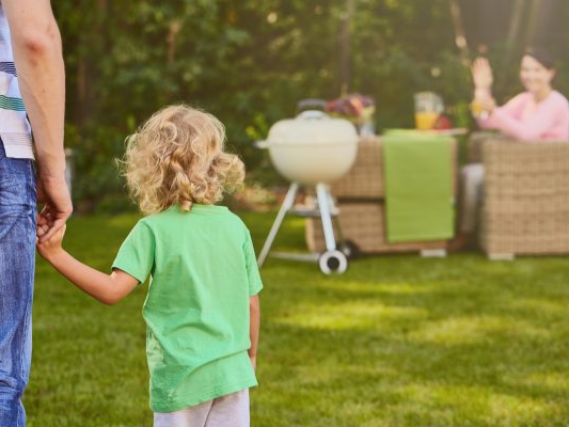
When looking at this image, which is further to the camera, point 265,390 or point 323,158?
point 323,158

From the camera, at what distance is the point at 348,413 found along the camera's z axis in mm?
3961

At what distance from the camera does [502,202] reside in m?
7.93

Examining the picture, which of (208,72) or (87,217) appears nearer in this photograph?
(87,217)

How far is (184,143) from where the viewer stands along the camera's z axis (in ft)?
8.38

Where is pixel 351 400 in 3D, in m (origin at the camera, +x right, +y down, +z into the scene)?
(0.18, 0.50, 4.14)

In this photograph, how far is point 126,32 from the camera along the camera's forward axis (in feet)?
45.1

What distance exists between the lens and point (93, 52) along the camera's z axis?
44.6 ft

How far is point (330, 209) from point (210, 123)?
198 inches

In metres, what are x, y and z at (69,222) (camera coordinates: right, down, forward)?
(-1.50, 0.06, 10.72)

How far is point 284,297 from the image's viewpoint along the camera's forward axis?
6330mm

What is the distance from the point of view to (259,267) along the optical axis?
749cm

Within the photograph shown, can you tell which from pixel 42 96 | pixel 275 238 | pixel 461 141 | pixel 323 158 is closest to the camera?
pixel 42 96

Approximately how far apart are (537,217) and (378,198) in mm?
843

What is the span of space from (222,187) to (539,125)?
5.54m

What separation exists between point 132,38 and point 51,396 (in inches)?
379

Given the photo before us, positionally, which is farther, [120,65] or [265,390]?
[120,65]

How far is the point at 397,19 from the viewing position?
594 inches

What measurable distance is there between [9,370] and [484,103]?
570cm

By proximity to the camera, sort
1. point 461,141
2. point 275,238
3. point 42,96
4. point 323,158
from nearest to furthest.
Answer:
point 42,96, point 323,158, point 275,238, point 461,141

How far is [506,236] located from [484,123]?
2.17 ft

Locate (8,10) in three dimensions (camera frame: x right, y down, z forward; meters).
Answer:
(-0.39, -0.28, 2.14)

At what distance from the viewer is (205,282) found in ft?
8.44
